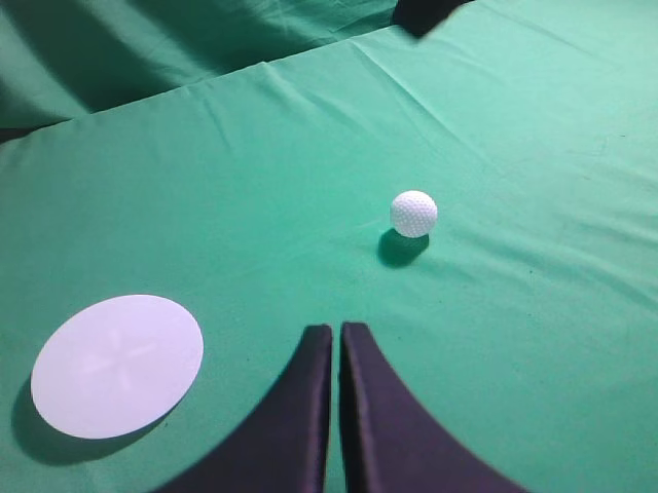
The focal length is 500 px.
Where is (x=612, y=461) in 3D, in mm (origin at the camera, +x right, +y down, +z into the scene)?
(139, 114, 253)

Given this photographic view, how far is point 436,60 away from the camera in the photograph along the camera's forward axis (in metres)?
0.521

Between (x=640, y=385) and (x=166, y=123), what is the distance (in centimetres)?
42.8

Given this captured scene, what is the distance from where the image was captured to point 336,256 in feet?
1.197

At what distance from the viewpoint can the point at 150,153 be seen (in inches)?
17.99

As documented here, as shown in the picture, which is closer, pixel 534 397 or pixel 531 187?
pixel 534 397

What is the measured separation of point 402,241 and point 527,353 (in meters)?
0.114

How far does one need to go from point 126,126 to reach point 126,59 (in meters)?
0.067

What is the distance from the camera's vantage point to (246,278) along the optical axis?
0.357 m

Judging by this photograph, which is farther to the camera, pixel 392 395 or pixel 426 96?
pixel 426 96

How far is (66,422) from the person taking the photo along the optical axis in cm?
28.8

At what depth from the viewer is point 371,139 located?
449 mm

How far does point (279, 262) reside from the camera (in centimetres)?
36.5

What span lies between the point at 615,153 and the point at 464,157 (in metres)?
0.119

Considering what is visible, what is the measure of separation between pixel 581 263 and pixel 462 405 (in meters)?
0.135

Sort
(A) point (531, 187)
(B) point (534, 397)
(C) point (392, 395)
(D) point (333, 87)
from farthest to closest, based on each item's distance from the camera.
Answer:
(D) point (333, 87) → (A) point (531, 187) → (B) point (534, 397) → (C) point (392, 395)

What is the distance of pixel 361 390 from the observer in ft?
0.284

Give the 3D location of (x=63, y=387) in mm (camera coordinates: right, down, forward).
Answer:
(-160, 93, 303)

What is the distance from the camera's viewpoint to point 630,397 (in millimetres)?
275

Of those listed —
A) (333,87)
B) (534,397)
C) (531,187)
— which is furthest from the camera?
(333,87)

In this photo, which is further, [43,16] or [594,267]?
[43,16]

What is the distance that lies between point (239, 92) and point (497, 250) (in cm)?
29.8

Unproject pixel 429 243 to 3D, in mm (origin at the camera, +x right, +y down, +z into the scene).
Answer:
(71, 9, 365)
